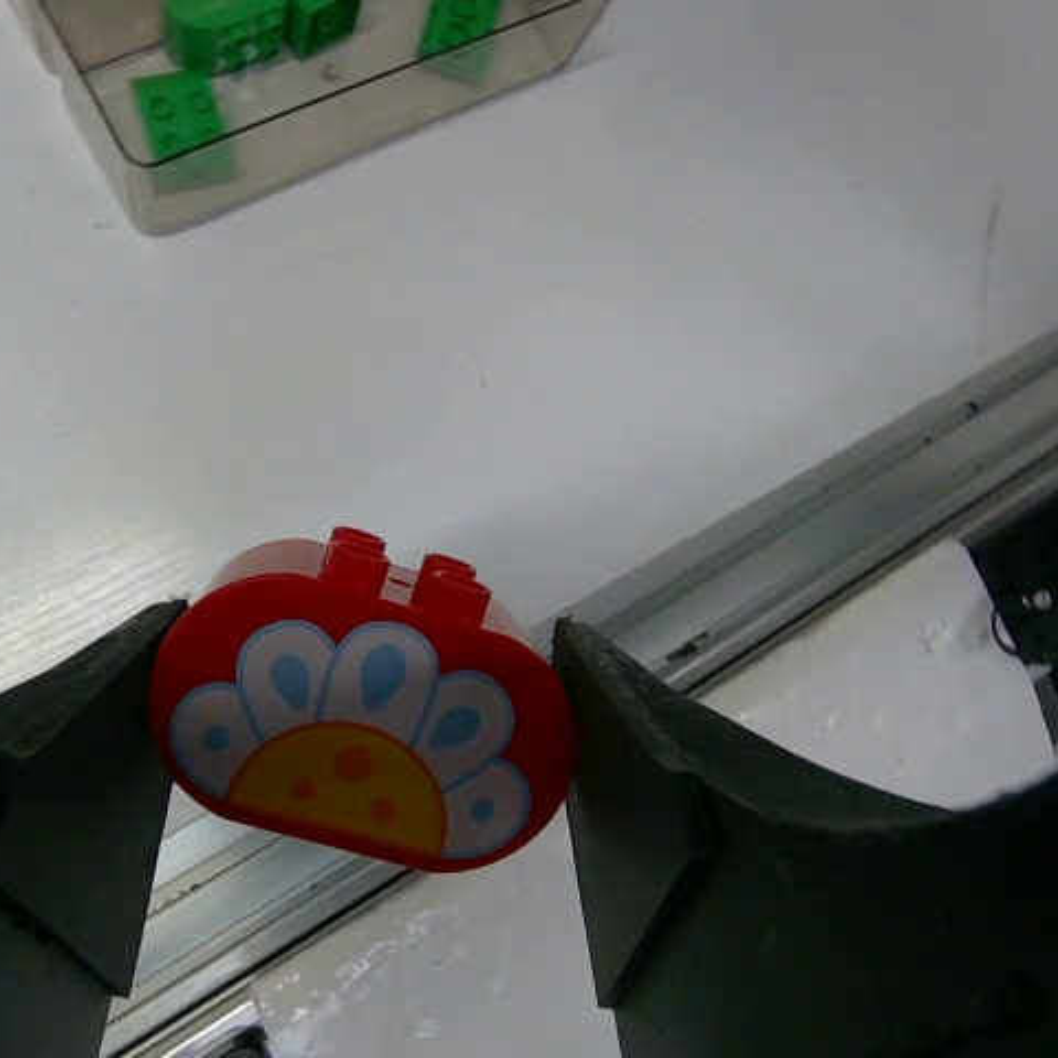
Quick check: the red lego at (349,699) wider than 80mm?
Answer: No
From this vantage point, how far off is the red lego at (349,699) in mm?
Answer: 125mm
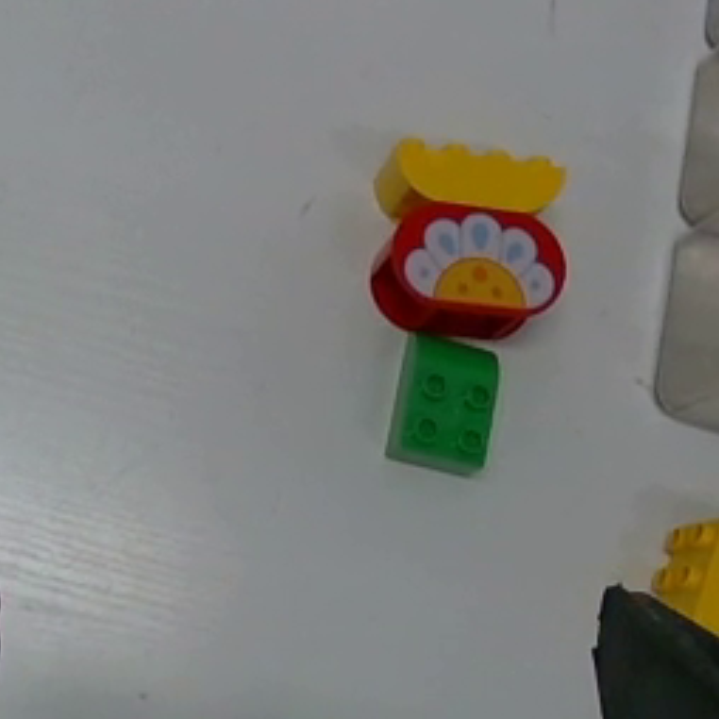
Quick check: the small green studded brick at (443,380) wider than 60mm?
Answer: No
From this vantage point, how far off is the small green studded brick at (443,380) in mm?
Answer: 384mm
